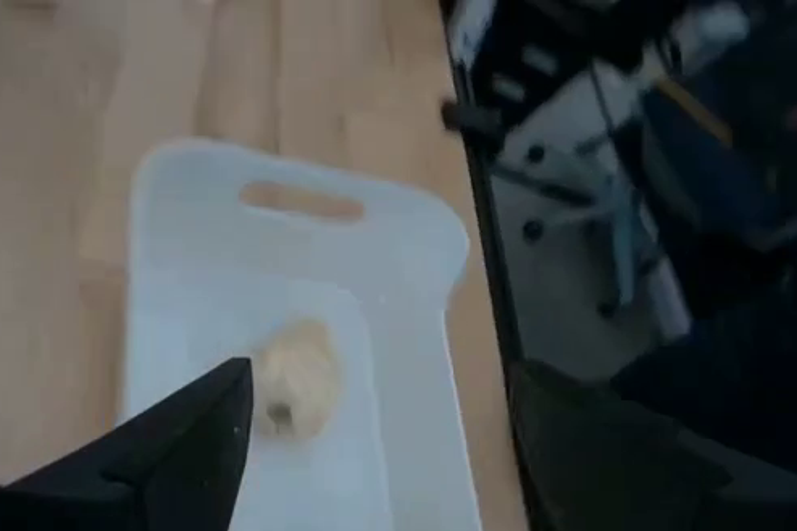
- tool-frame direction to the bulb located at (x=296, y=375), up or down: down
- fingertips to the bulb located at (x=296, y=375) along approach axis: 9 centimetres
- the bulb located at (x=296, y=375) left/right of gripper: left
